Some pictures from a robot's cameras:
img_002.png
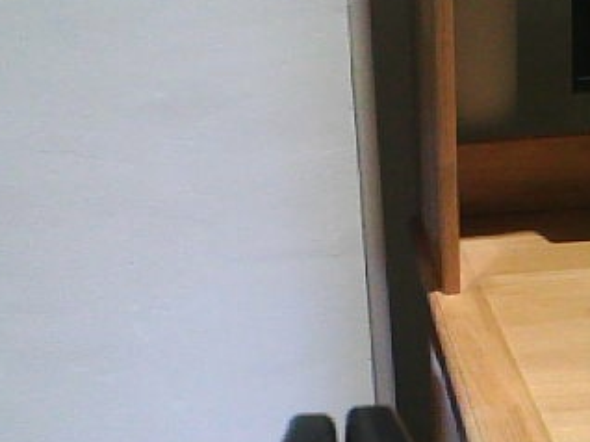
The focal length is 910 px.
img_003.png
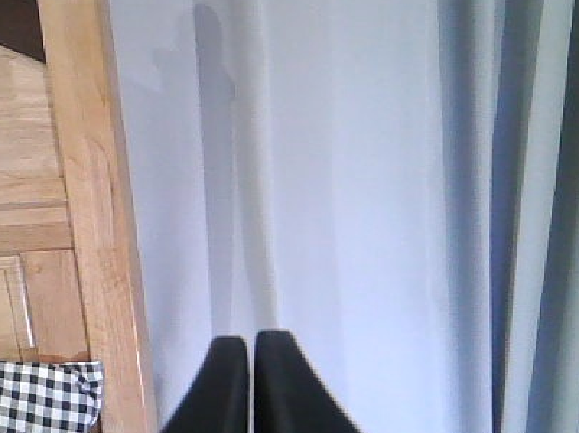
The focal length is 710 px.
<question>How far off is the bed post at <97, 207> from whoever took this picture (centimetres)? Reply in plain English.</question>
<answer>From the look of it, the bed post at <97, 207> is 74.0 cm from the camera.</answer>
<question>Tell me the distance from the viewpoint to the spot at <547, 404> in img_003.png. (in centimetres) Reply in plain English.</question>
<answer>The spot at <547, 404> in img_003.png lies at roughly 117.0 cm from the camera.</answer>
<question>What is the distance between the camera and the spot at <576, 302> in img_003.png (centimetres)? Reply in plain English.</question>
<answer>The distance from the camera to the spot at <576, 302> in img_003.png is 108.4 cm.</answer>
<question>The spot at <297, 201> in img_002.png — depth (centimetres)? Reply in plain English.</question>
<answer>The distance from the camera to the spot at <297, 201> in img_002.png is 77.4 cm.</answer>
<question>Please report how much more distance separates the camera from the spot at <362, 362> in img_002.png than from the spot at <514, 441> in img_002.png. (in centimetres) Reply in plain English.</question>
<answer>Measured from the camera, the spot at <362, 362> in img_002.png sits behind the spot at <514, 441> in img_002.png by 26.8 cm.</answer>
